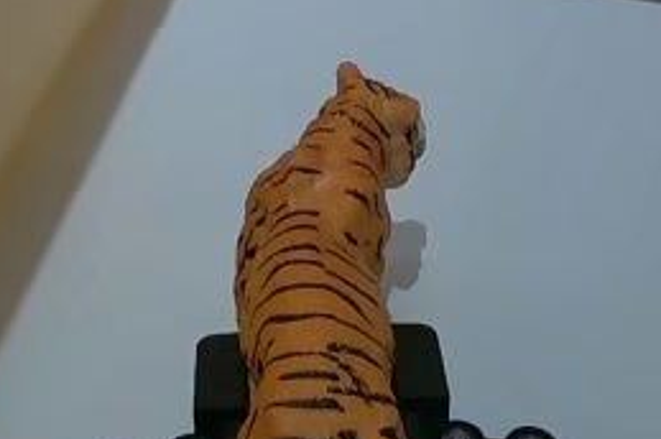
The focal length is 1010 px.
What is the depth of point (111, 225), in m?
0.225
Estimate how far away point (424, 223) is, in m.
0.236
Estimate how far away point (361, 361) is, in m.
0.156
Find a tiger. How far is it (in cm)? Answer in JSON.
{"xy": [322, 437], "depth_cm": 14.7}
